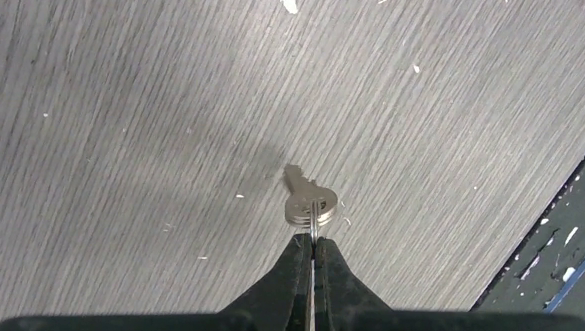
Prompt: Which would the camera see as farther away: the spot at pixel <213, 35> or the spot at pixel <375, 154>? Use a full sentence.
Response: Out of the spot at pixel <213, 35> and the spot at pixel <375, 154>, the one further from the camera is the spot at pixel <375, 154>.

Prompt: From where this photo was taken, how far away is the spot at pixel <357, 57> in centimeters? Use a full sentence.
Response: The picture puts the spot at pixel <357, 57> at a depth of 18.0 cm.

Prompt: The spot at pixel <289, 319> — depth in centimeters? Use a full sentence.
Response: The distance between the lens and the spot at pixel <289, 319> is 7.4 cm.

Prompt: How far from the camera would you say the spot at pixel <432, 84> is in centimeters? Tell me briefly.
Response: The depth of the spot at pixel <432, 84> is 19.4 cm.

